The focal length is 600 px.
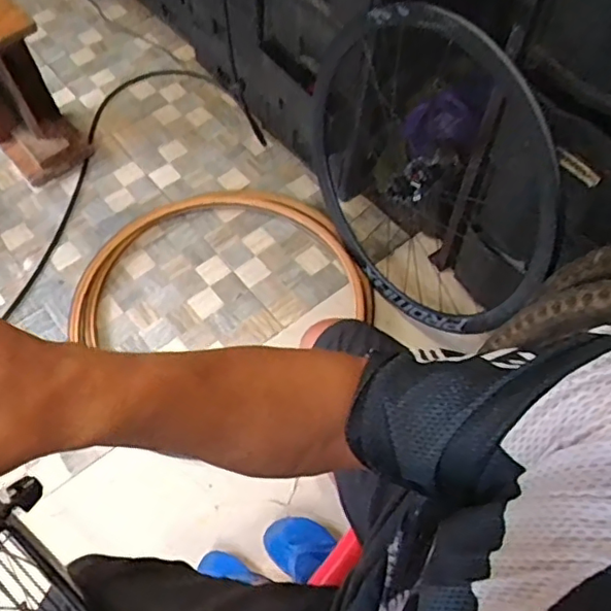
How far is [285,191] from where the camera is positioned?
1.511 meters

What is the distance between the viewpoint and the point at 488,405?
1.072 ft

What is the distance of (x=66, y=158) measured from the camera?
1.612 metres

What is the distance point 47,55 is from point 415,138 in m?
1.330

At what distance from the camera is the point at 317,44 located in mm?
1305

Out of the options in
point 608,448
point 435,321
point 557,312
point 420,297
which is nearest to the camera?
point 608,448

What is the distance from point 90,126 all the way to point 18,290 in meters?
0.553

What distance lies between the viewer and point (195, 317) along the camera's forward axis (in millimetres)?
1370

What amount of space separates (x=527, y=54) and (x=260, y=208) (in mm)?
738

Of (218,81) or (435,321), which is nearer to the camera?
(435,321)

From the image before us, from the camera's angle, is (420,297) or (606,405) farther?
(420,297)

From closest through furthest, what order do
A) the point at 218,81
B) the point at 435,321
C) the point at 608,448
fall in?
the point at 608,448 < the point at 435,321 < the point at 218,81

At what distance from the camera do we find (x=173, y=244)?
4.826 ft

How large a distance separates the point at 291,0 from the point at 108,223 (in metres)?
0.687

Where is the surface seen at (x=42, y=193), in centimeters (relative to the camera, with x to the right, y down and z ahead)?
(-66.8, -28.6, 151.1)

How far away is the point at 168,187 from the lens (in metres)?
1.564

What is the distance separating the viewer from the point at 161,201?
1.549 meters

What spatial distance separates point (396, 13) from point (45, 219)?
1022 mm

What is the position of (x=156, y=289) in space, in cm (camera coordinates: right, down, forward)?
(-34.3, -3.8, 137.9)

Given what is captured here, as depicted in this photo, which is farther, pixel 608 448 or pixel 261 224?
pixel 261 224

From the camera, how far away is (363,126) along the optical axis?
1257mm

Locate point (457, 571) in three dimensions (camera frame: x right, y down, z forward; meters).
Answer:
(0.077, 0.134, 0.312)

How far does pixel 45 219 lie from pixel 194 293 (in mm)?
483
